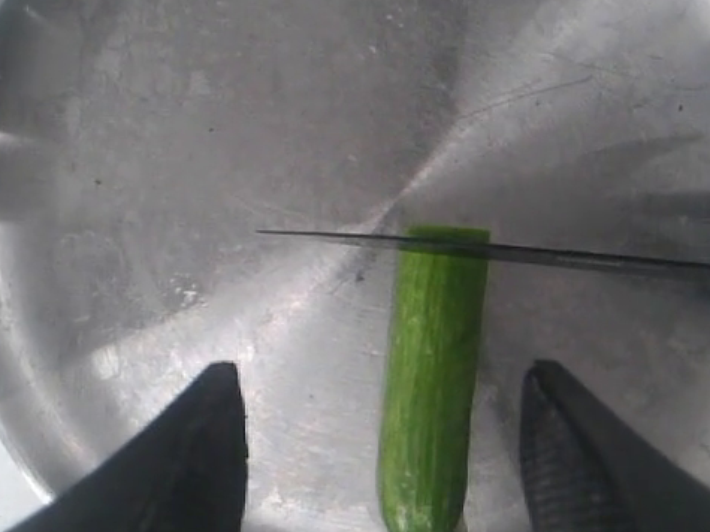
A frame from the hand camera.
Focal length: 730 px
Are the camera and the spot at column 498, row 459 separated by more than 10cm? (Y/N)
Y

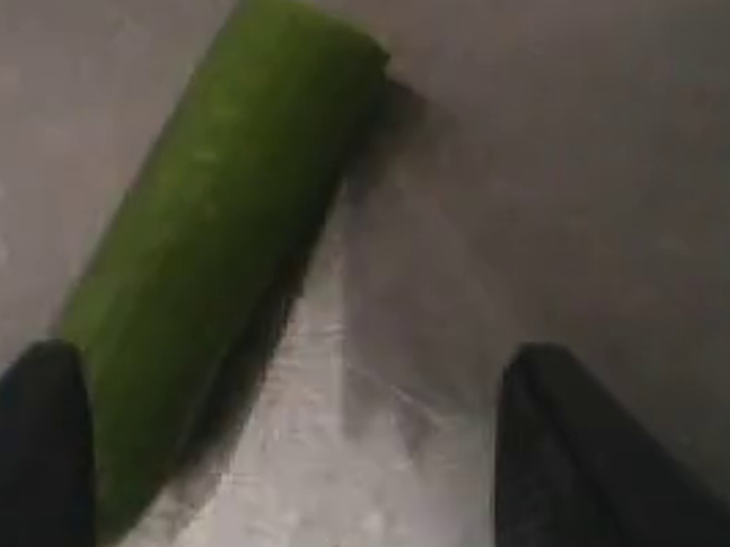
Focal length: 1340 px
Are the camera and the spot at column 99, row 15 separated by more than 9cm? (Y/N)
Y

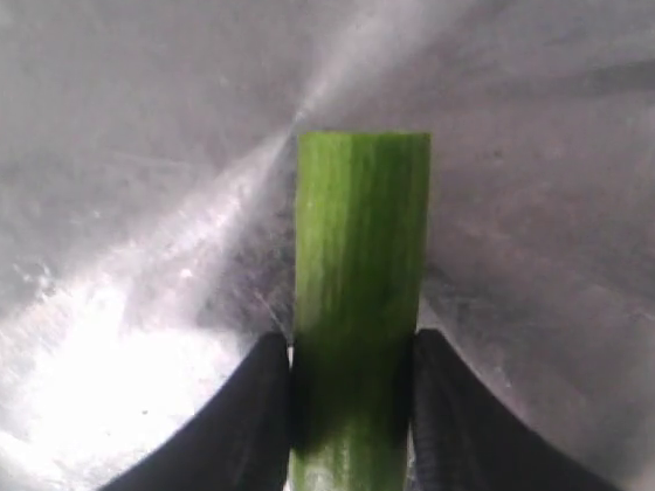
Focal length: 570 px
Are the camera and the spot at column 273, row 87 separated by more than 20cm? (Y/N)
N

